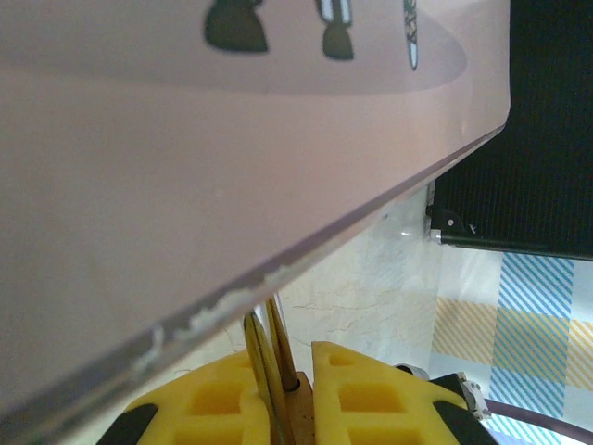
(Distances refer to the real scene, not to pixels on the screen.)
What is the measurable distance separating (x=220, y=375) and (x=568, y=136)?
41.9 centimetres

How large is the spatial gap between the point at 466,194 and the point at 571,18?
0.200 m

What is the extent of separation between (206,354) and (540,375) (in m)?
0.543

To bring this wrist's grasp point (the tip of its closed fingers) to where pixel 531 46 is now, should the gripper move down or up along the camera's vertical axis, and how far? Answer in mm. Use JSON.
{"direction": "up", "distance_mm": 224}

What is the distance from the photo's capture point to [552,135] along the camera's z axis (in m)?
0.363

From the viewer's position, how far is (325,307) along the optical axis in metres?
0.239

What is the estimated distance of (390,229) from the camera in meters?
0.336

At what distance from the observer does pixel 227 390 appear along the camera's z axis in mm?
70

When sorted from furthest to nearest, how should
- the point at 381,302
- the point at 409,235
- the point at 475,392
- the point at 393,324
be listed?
the point at 409,235 > the point at 393,324 > the point at 381,302 > the point at 475,392

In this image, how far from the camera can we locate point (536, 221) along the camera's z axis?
14.25 inches

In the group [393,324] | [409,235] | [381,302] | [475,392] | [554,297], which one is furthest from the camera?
[554,297]

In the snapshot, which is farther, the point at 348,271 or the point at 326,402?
the point at 348,271

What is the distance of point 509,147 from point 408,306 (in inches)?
7.96

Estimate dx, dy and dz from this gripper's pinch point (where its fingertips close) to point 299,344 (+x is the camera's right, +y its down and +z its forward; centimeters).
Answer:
(0.4, 3.6, 12.2)

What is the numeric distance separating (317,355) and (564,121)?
15.96 inches

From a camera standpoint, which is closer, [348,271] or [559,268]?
[348,271]

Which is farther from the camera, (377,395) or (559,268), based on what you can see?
(559,268)

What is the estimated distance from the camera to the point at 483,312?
1.817 ft

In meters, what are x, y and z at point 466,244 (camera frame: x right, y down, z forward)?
(0.195, 0.023, 0.403)

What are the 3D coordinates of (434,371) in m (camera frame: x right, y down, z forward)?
(0.228, 0.236, 0.577)

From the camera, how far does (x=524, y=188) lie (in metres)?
0.371

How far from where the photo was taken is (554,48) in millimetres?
371

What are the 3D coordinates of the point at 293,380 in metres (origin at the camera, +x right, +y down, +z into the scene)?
(0.000, 0.035, 0.080)

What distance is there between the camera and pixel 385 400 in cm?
7.1

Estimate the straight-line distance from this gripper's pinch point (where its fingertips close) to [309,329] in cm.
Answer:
13.6

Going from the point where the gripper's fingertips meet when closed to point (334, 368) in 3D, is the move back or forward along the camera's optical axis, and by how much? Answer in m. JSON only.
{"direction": "back", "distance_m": 0.018}

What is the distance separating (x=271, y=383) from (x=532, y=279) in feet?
1.911
